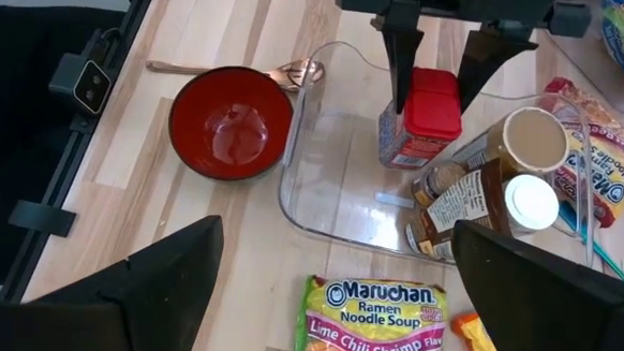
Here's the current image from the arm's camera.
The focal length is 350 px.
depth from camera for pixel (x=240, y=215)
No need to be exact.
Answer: Roughly 36 cm from the viewpoint.
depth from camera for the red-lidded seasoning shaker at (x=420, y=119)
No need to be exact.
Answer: Roughly 28 cm from the viewpoint.
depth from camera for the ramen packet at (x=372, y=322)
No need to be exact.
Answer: Roughly 31 cm from the viewpoint.
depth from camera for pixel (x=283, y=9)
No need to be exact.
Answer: Roughly 44 cm from the viewpoint.
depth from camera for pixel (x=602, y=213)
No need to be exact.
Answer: Roughly 38 cm from the viewpoint.
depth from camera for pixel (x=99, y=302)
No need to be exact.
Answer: Roughly 6 cm from the viewpoint.
